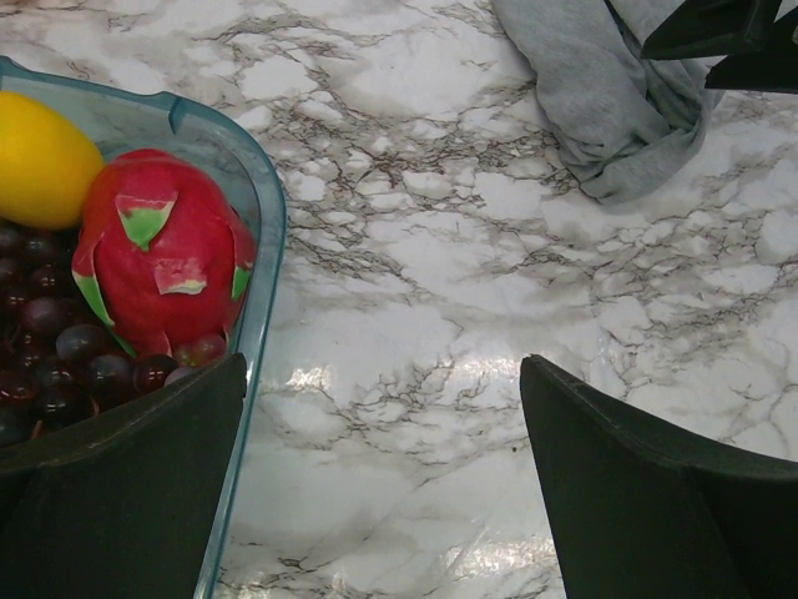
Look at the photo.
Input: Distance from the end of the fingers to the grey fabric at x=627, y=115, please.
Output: About 311mm
